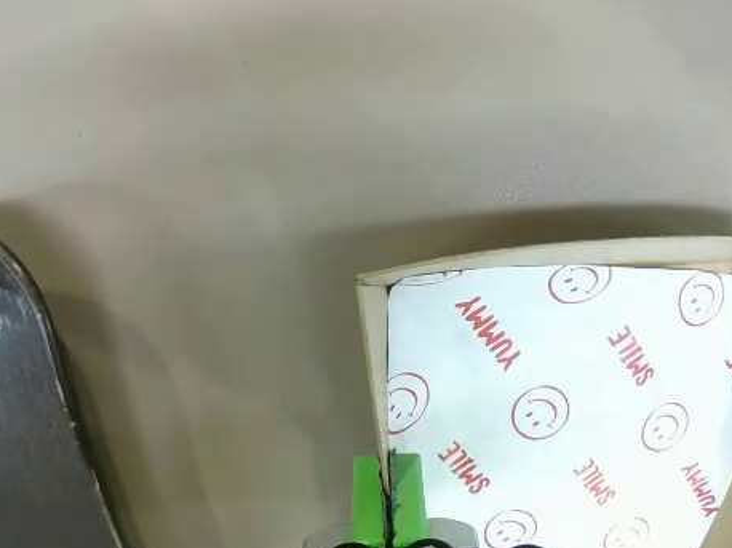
**Depth of point (43,293) from the viewer in cm?**
Around 15.5 cm

**Does the gap between the lens and point (122,184) exceed 6 cm? Answer yes or no.**
Yes

**What's the range from the camera to point (23,347) in cm?**
Around 15.8 cm

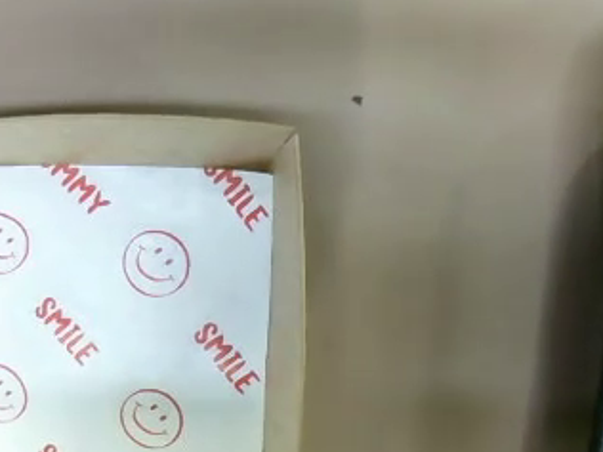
**Depth of the empty box located at (58,357) from the viewer in cm?**
Around 18.1 cm

**Does the gap between the lens and point (451,410) exceed 30 cm? Answer yes or no.**
No

**What's the range from the camera to point (388,340) in cm?**
Around 17.9 cm

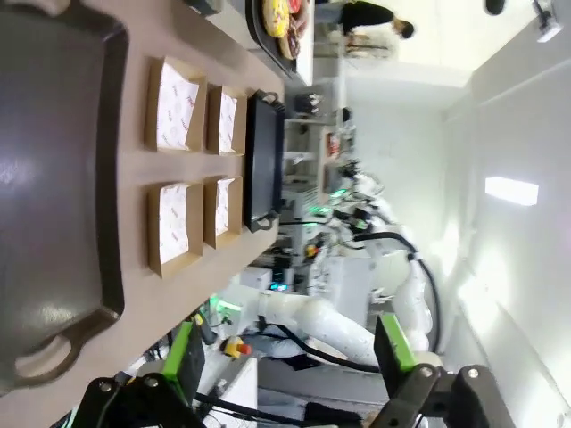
**Depth of point (464,131) from the viewer in cm?**
Around 417.2 cm

**Does the gap between the lens and point (450,390) exceed 6 cm? Answer yes or no.**
Yes

**What's the range from the camera to point (136,408) in cm?**
Around 8.3 cm

